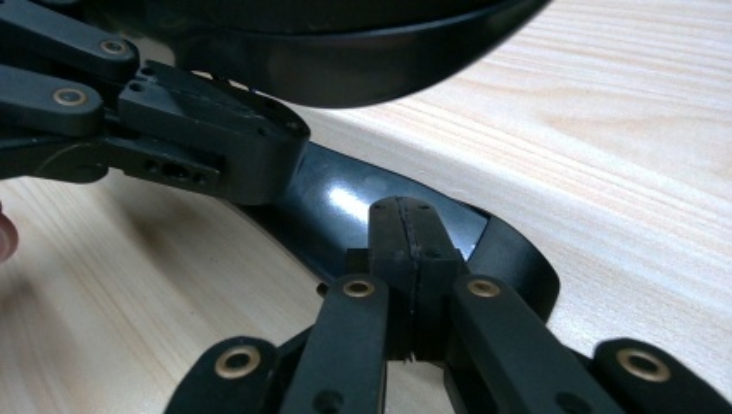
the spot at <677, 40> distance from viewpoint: 171 mm.
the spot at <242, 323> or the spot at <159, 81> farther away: The spot at <242, 323>.
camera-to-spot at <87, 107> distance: 72 mm.
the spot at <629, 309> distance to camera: 106 mm.
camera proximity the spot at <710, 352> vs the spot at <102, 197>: The spot at <710, 352>.
